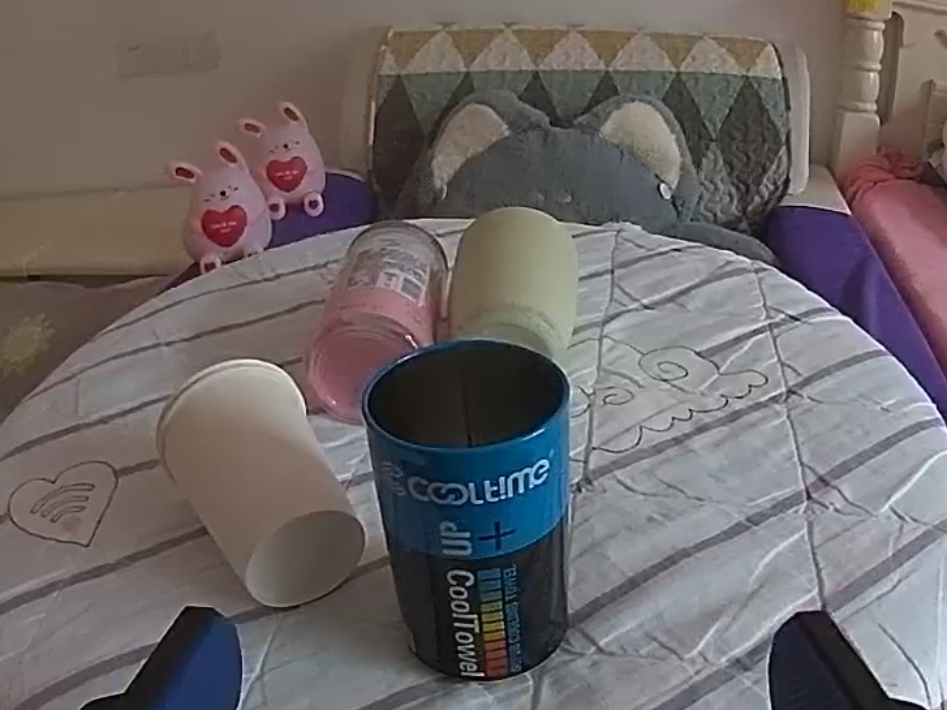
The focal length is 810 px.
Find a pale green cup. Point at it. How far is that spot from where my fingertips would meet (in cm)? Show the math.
Where the fingertips would meet: pixel (506, 633), depth ≈ 12.9 cm
Pale green cup: pixel (517, 289), depth ≈ 43.0 cm
Ahead = object depth - fingertip depth = 43.0 - 12.9 = 30.1 cm
Right of the fingertips ≈ 0.9 cm
Down from the fingertips ≈ -10.2 cm
Straight-line distance = √(ahead² + right² + down²) = √(30.1² + 0.9² + (-10.2)²) = 31.8 cm
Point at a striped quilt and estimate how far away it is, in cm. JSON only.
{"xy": [648, 459], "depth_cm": 39.6}
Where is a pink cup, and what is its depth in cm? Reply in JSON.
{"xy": [381, 302], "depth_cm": 41.3}
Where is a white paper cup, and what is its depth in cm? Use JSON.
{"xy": [257, 478], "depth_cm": 30.7}
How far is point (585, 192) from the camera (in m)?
1.081
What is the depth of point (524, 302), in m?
0.424
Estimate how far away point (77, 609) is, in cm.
30.9
